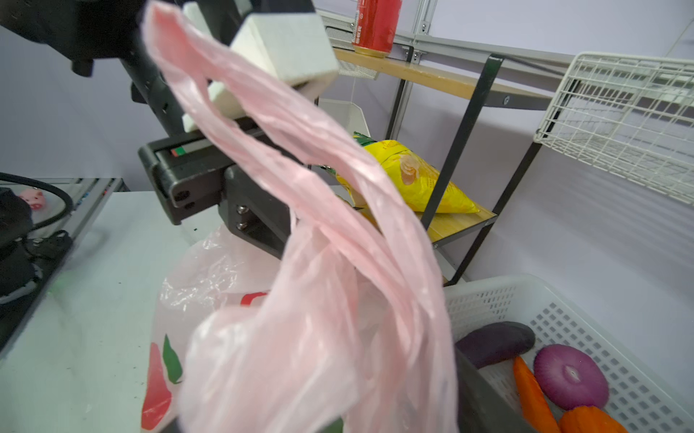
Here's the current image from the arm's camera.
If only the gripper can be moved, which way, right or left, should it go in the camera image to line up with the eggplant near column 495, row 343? right
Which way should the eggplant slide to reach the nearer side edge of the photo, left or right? right
